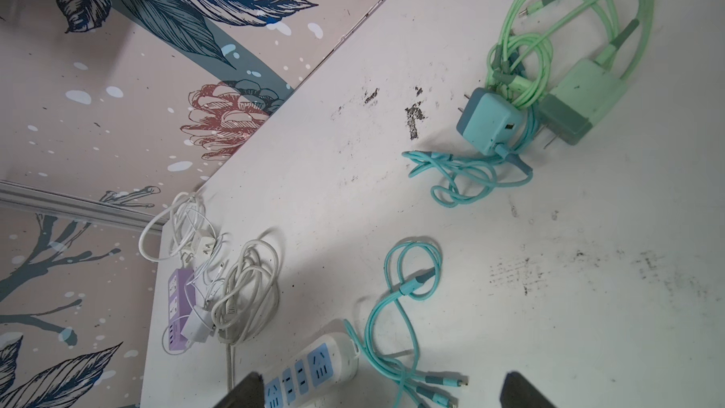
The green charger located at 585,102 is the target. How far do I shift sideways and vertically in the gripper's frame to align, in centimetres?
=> Right 15.3 centimetres / up 7.7 centimetres
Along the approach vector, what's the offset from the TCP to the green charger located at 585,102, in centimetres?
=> Roughly 15.7 centimetres
